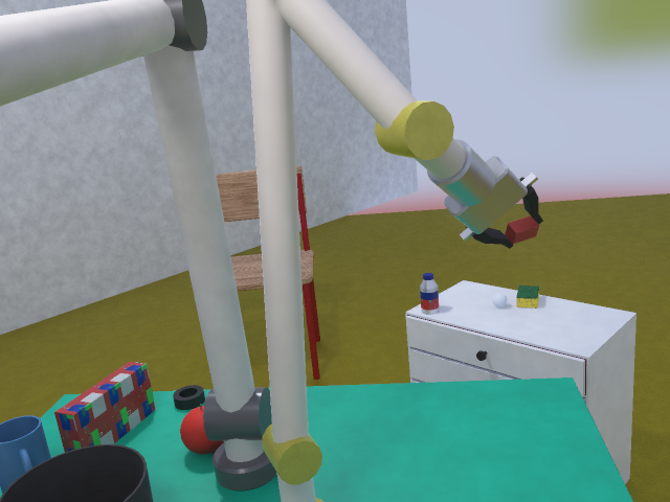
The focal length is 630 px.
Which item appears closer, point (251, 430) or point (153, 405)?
point (251, 430)

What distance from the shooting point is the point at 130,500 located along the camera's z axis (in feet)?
2.394

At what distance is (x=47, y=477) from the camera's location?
82.1 cm

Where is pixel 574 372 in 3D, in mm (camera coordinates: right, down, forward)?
(587, 299, 1529)

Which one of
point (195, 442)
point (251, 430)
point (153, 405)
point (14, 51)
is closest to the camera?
point (14, 51)

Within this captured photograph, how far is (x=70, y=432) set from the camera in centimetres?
95.1

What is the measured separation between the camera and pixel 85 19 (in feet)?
1.651

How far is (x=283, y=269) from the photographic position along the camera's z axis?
65.9 cm

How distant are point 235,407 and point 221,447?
105 millimetres

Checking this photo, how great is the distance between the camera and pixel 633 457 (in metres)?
1.955

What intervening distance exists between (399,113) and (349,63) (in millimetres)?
66

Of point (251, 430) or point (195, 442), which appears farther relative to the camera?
point (195, 442)

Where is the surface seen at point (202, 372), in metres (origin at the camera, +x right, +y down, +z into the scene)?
(-0.595, 0.548, 2.834)

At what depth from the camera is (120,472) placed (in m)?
0.847

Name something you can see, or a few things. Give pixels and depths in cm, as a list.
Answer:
- mug [19,450]: 86.6 cm
- block [521,229]: 79.3 cm
- box [107,409]: 100.0 cm

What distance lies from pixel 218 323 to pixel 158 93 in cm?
29.0

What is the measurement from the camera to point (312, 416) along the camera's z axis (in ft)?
3.388

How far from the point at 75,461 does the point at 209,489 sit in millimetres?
182
